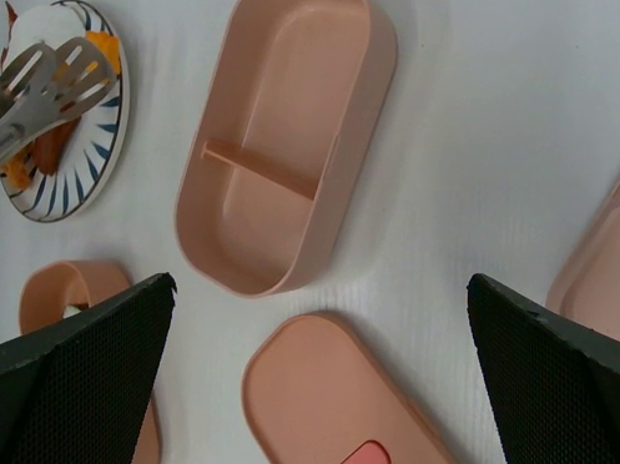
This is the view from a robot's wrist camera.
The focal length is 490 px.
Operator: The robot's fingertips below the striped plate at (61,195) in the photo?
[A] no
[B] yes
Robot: [B] yes
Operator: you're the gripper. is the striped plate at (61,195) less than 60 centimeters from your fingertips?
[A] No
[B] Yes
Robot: [B] Yes
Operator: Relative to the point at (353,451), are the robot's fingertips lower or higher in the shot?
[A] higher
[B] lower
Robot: [A] higher
